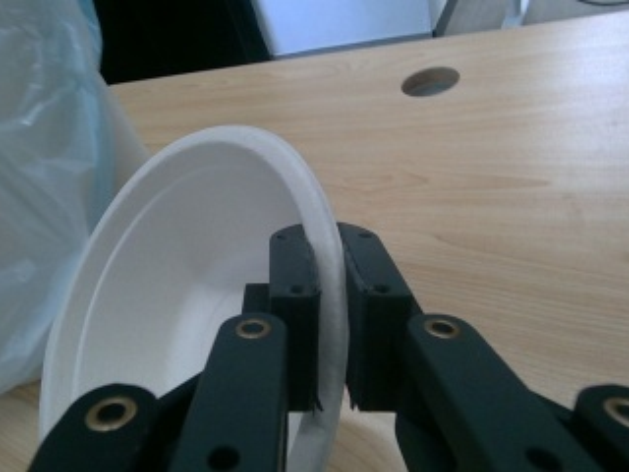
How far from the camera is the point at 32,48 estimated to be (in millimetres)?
203

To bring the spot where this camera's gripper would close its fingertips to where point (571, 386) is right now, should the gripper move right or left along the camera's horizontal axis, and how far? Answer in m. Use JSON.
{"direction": "right", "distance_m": 0.107}

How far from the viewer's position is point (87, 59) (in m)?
0.222

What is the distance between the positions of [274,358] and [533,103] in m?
0.331

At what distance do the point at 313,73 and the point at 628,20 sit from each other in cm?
27.8

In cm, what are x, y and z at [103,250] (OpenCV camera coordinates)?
(-9.8, 0.7, 19.1)

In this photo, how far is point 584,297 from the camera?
211 millimetres

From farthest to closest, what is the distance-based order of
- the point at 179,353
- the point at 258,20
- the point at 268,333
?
the point at 258,20 → the point at 179,353 → the point at 268,333

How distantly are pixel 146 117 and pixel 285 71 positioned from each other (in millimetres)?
194

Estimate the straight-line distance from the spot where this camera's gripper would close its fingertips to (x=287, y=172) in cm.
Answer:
2.7

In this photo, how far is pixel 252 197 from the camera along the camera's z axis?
0.178 meters

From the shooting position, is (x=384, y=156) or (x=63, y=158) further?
(x=384, y=156)

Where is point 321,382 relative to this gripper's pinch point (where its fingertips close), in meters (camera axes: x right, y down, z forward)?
(0.001, 0.023, -0.028)

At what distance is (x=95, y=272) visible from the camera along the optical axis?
18.9 cm

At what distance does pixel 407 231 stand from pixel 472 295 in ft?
0.201

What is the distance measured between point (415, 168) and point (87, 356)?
0.241 meters

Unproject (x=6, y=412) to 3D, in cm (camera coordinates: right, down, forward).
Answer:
(-20.2, 11.6, 26.5)

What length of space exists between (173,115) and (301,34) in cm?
153.5

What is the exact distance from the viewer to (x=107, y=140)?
0.237 meters

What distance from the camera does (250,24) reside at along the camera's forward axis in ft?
5.991

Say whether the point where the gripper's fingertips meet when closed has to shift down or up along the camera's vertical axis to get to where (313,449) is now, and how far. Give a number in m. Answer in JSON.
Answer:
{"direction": "down", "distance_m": 0.035}

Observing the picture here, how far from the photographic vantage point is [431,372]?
6.3cm

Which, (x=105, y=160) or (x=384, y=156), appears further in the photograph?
(x=384, y=156)

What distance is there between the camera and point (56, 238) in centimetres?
22.7

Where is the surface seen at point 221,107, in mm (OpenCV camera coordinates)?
(-109, -150, 490)

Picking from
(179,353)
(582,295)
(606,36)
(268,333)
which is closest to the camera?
(268,333)

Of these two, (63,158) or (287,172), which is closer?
(287,172)
